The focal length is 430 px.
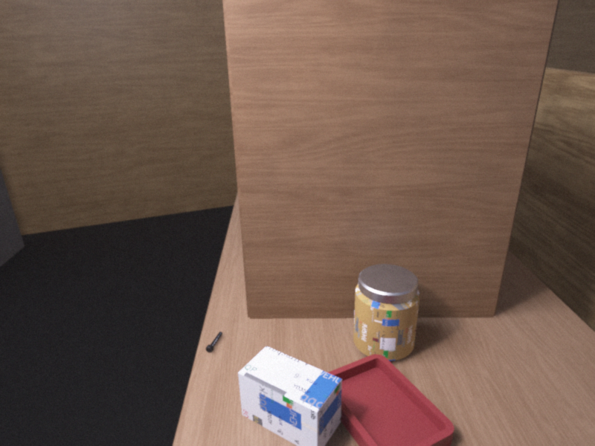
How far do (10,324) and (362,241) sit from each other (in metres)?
2.187

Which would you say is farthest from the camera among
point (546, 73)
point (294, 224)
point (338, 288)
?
point (546, 73)

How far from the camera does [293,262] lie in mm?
571

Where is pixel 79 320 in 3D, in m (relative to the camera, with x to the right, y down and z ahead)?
(-1.067, 0.480, 2.116)

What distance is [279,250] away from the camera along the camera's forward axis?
56.3cm

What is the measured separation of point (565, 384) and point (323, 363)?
27.4 centimetres

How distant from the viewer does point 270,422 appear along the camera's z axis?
432 millimetres

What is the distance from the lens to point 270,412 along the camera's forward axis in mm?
425

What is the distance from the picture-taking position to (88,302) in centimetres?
226.1

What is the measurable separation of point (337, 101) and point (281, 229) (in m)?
0.172

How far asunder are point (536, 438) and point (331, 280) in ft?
0.920

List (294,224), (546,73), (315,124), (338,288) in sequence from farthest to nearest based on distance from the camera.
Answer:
(546,73) > (338,288) > (294,224) > (315,124)

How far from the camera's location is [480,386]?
48.6cm

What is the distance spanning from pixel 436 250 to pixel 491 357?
0.144 m

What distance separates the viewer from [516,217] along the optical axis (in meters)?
1.056

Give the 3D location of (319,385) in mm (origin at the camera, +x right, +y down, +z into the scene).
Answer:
(21, 156, 413)

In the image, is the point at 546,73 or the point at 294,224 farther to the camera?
the point at 546,73

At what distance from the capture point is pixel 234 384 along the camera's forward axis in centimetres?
49.6

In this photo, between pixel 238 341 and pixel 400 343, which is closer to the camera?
pixel 400 343

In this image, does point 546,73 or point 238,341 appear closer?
point 238,341

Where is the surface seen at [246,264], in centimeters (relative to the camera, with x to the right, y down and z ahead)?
(-6.8, 5.5, 57.3)

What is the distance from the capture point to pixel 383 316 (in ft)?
1.619

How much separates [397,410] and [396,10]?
41.8cm
